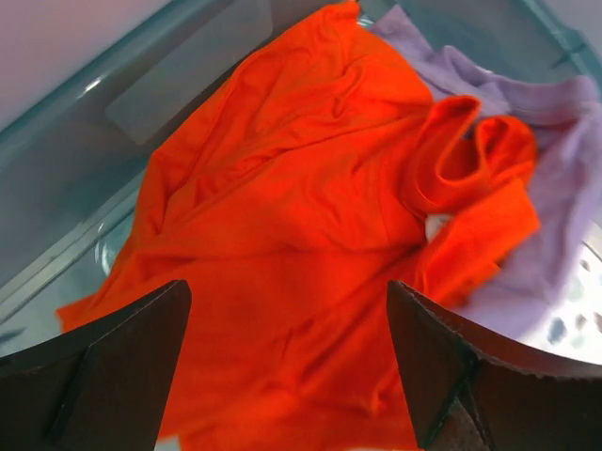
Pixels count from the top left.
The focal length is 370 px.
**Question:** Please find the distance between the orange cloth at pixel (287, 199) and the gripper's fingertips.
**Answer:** 9.1 cm

